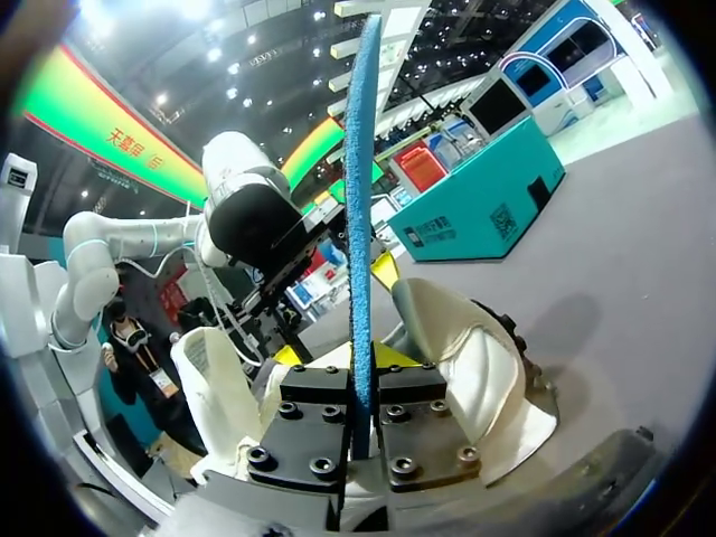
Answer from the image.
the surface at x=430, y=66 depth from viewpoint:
239.6 in
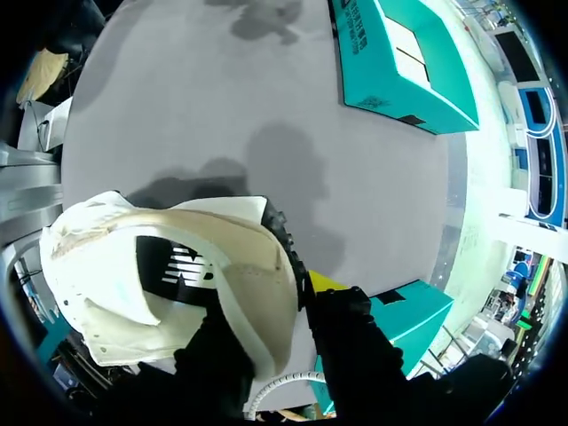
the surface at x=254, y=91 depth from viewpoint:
10.1 in
